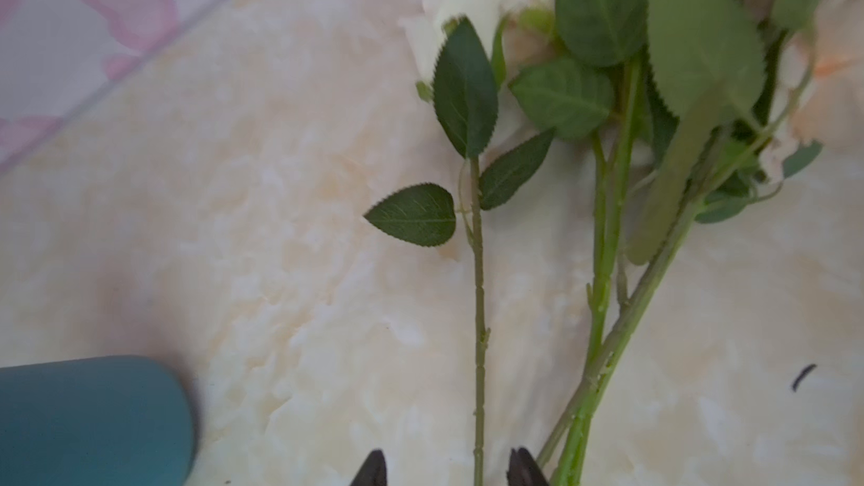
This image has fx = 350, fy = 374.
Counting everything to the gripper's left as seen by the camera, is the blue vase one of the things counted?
Yes.
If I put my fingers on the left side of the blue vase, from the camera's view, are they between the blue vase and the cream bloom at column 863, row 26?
No.
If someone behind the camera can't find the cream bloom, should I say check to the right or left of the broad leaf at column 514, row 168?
Right.
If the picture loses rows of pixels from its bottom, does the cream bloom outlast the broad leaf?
Yes.
